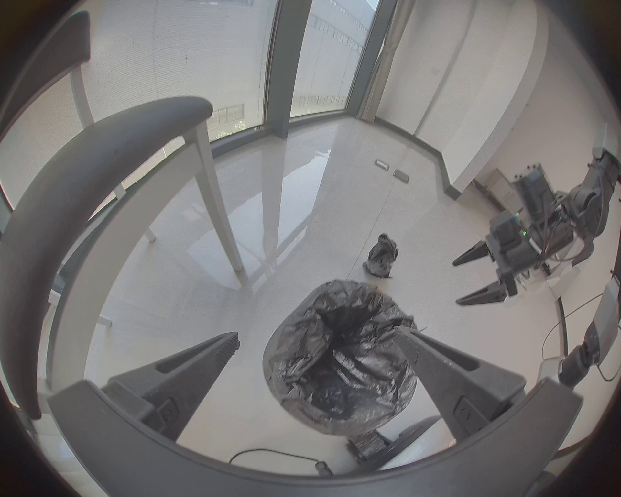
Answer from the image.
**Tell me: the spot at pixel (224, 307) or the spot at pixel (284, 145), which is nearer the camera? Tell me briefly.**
The spot at pixel (224, 307), I think.

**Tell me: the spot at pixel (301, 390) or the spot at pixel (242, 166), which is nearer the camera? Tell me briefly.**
The spot at pixel (301, 390), I think.

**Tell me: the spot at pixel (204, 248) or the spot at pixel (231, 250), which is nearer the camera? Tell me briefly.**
The spot at pixel (231, 250), I think.

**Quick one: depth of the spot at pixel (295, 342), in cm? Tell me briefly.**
Roughly 21.0 cm from the viewpoint.

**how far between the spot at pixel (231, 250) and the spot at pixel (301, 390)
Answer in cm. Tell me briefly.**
Just about 33.4 cm.

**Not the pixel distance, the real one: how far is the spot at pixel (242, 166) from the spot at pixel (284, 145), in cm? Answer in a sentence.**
That's roughly 37.3 cm.

